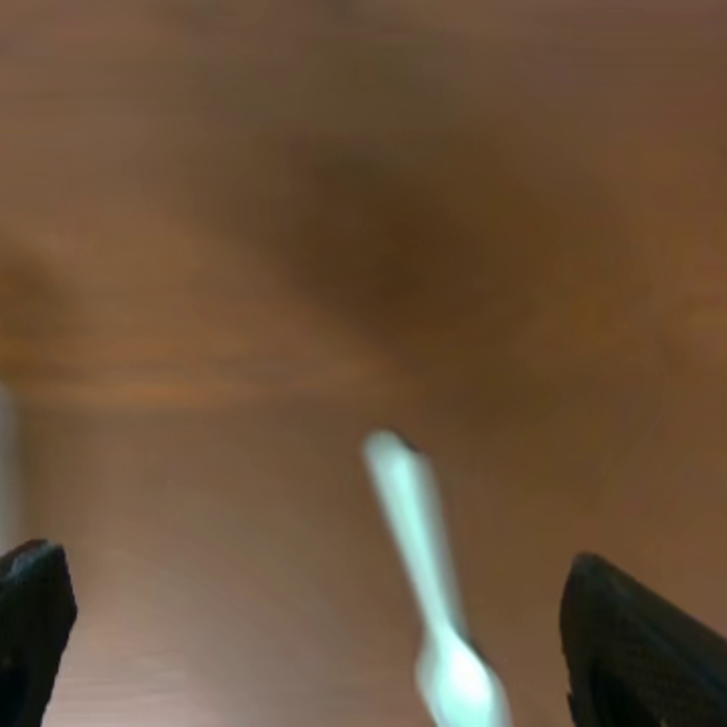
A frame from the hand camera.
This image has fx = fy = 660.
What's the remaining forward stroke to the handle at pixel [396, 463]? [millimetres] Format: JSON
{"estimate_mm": 226}
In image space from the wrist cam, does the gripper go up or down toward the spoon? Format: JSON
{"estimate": "down"}
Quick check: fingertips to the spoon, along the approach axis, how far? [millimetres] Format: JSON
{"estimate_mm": 158}
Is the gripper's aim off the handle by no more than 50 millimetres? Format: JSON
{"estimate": false}
